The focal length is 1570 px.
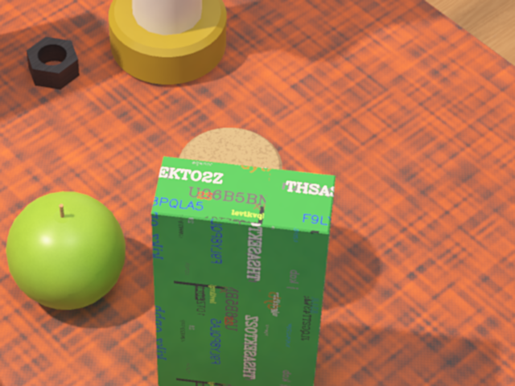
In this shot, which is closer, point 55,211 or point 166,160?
point 166,160

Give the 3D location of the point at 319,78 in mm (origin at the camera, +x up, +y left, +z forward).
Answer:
(80, -44, 1095)

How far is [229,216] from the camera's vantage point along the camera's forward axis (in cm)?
80.3

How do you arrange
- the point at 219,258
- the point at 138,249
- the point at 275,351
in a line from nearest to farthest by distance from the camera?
the point at 219,258 → the point at 275,351 → the point at 138,249

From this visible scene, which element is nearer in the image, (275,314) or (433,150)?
(275,314)

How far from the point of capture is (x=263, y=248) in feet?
2.673

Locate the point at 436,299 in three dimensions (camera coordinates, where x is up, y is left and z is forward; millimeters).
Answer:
(-66, -112, 976)

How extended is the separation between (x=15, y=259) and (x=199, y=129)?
0.618 feet

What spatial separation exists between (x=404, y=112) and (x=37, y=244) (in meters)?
0.292

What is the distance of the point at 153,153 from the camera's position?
104.6 centimetres

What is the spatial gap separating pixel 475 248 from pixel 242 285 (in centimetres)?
21.9

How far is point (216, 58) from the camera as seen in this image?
3.573 feet

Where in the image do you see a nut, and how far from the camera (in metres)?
[50,54], 1.092 metres

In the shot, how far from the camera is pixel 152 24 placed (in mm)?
1064

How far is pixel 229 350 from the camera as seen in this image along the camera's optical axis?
0.891 metres

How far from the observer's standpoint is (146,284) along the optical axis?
978 mm

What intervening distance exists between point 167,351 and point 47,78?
0.854 feet

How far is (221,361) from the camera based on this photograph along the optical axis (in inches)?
35.48
